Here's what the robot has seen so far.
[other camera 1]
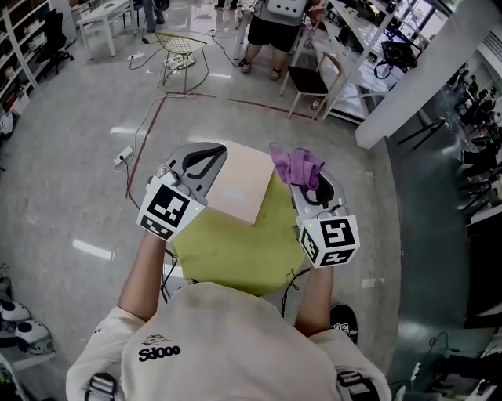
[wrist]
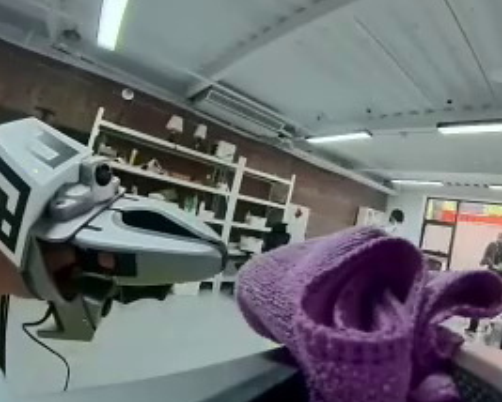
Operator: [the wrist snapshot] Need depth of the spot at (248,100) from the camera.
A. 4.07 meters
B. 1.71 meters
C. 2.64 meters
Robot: A. 4.07 meters
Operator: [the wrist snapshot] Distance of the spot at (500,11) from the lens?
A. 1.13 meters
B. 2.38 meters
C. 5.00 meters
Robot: A. 1.13 meters
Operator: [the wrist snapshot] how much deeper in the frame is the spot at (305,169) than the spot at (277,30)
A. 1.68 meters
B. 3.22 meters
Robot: B. 3.22 meters
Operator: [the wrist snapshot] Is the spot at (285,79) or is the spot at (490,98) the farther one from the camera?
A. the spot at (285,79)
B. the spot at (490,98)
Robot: A. the spot at (285,79)
